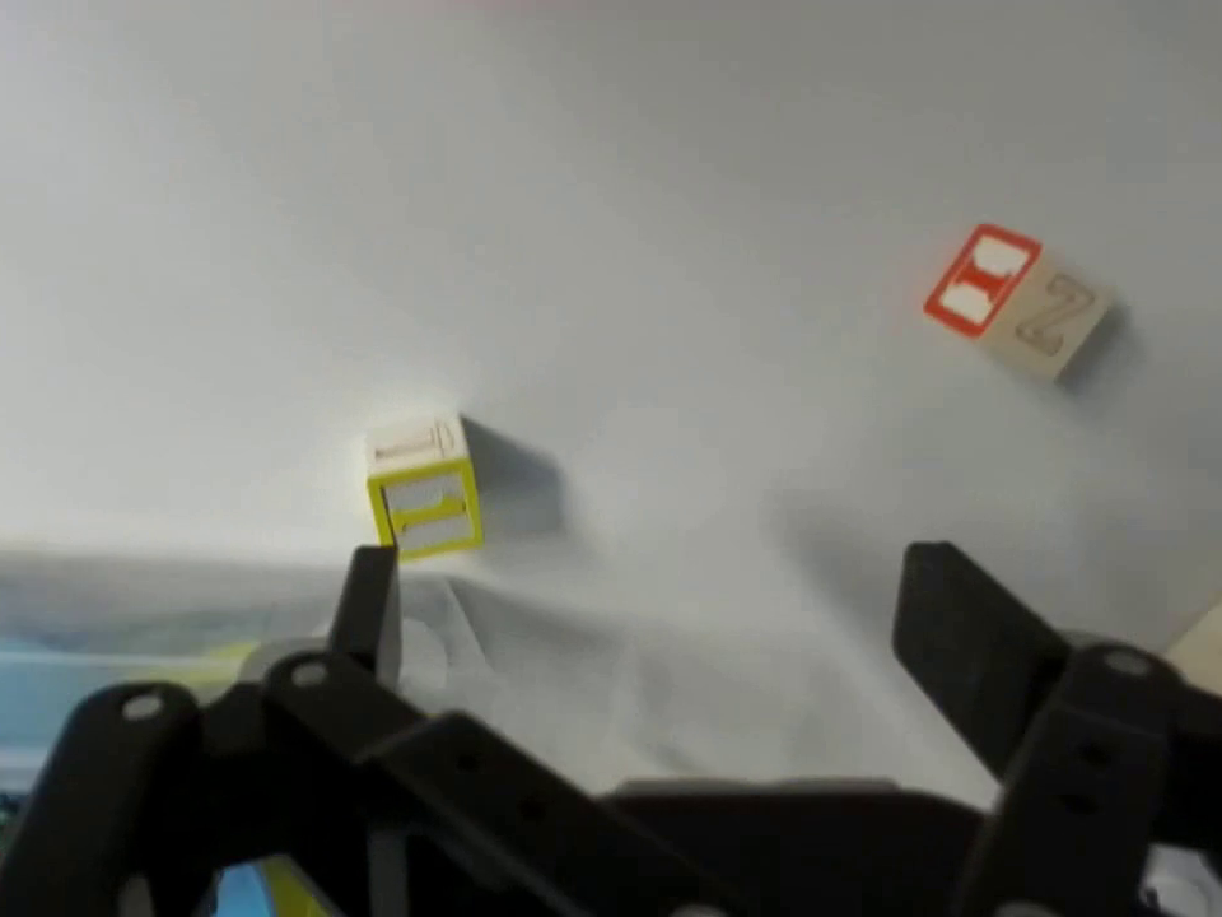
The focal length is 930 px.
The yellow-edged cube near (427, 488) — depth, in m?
0.263 m
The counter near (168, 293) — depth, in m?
0.260 m
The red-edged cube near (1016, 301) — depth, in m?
0.260 m
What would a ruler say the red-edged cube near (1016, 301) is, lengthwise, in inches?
1.8 in
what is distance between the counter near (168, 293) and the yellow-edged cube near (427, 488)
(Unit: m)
0.090 m
